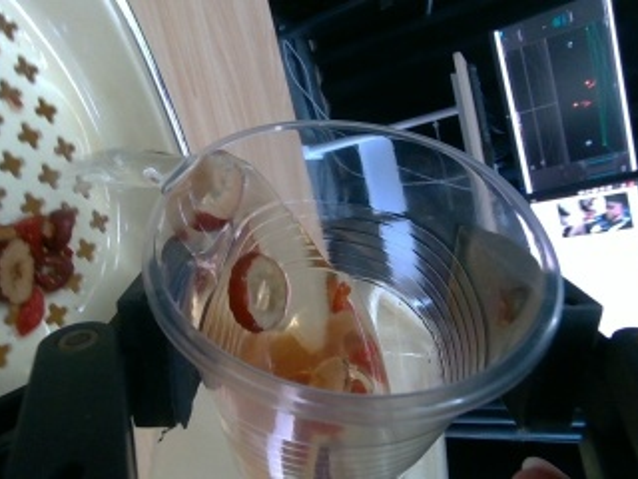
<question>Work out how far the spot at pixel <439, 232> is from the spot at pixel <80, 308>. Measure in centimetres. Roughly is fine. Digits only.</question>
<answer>11</answer>
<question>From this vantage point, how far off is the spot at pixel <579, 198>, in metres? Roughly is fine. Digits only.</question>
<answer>1.67</answer>
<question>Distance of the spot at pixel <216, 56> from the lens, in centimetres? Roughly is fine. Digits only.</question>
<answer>40</answer>
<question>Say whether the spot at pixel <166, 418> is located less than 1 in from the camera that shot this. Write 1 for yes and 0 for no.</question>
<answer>0</answer>
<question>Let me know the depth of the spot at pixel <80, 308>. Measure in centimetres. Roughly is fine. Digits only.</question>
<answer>13</answer>
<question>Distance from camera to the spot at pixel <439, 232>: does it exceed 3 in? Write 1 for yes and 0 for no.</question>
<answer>1</answer>
